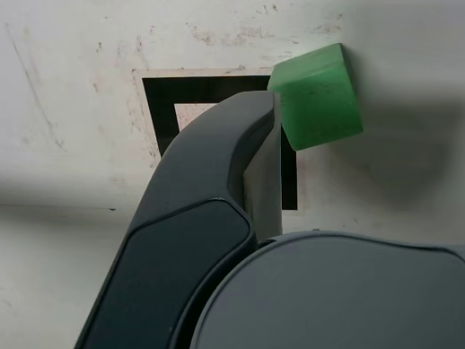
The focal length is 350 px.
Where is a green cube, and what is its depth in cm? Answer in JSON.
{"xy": [319, 103], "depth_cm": 18.1}
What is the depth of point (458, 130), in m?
0.219
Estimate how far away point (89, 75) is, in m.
0.228
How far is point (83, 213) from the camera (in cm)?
29.4
